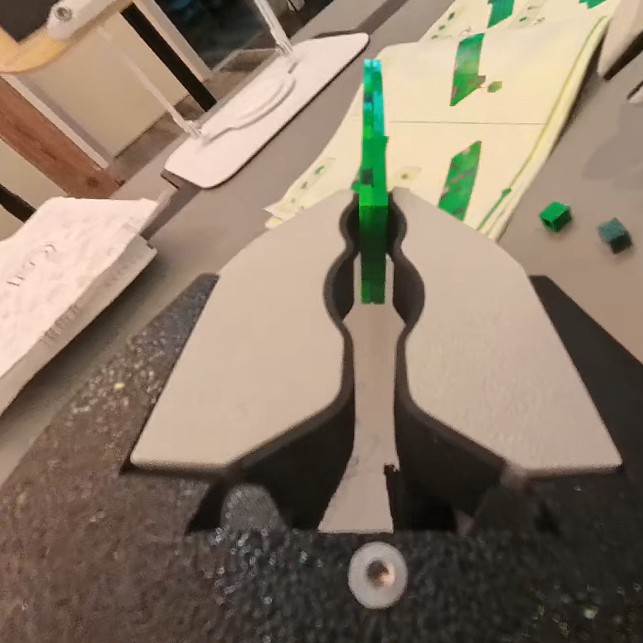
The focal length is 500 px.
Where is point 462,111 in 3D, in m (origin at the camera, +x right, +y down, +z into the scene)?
(0.087, -0.129, 0.278)

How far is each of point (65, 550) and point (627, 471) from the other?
67mm

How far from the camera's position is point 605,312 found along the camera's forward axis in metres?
0.171

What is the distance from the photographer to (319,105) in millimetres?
424

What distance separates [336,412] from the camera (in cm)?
7.4

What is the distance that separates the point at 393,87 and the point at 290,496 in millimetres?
324

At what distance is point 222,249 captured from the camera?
0.364 meters

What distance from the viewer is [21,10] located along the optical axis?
0.366 meters

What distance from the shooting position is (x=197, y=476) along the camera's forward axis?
0.228 feet

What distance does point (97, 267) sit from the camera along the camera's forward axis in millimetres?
358

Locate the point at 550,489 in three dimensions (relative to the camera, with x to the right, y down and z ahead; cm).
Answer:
(2.9, 2.0, 6.4)

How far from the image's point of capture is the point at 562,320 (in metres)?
0.083

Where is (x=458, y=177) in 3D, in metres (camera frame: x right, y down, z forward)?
(0.076, -0.080, 0.257)

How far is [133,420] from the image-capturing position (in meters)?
0.075
